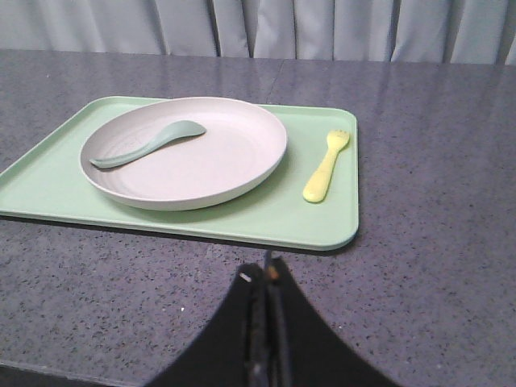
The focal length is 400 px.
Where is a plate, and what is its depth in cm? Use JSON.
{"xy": [203, 171], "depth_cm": 43.7}
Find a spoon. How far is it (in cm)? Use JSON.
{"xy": [180, 129], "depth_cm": 48.8}
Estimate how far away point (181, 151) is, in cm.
46.8
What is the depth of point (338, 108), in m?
0.57
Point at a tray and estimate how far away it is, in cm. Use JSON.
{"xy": [43, 187], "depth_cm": 42.7}
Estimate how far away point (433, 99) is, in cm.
58.4
